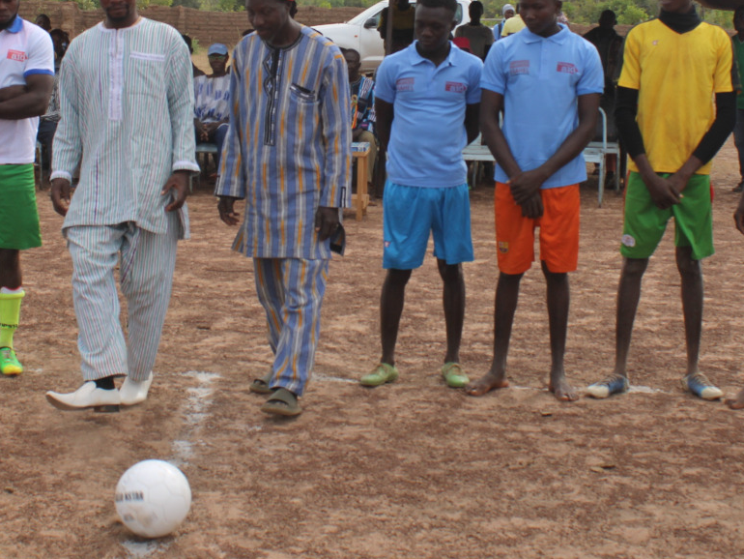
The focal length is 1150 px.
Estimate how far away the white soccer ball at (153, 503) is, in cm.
388.9
